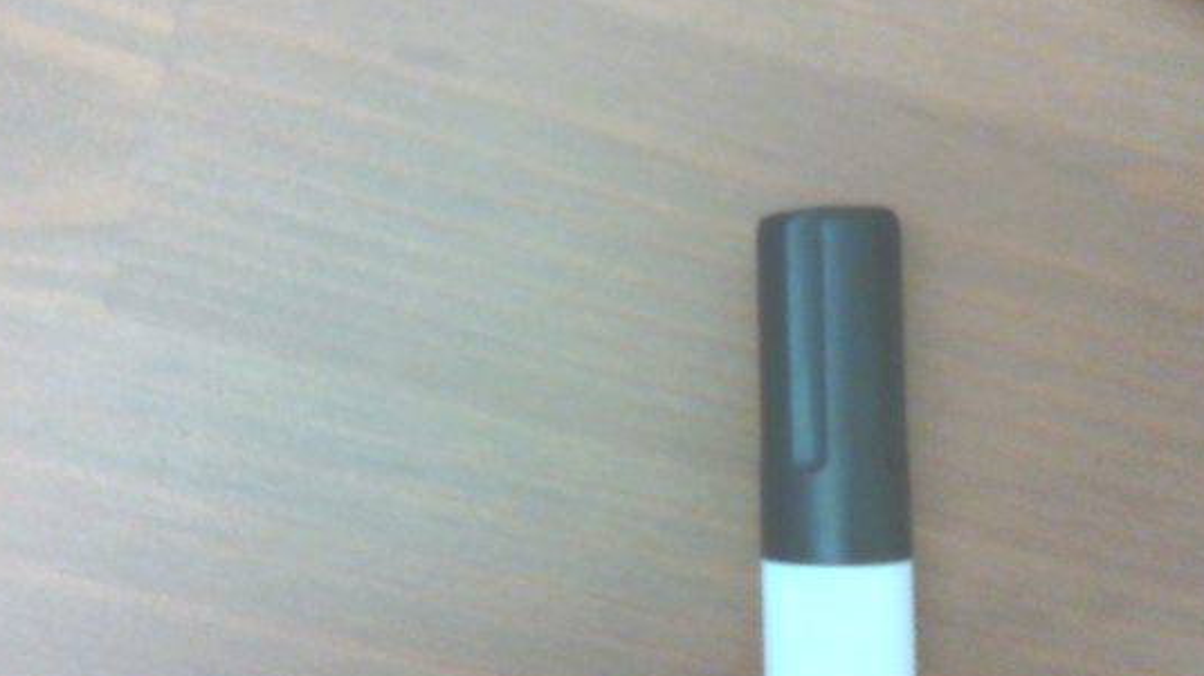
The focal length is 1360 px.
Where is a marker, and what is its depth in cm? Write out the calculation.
Pixel: (838, 623)
Endpoints: (762, 568), (910, 565)
Apparent span = √((910 − 762)² + (568 − 565)²) = 148 px
Physical span ≈ 1.5 cm
Depth = focal length × physical span / apparent span = 1360 × 1.5 / 148 = 13.8 cm
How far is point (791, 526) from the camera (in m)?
0.138
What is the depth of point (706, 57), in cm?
15.0
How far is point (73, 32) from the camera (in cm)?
14.9
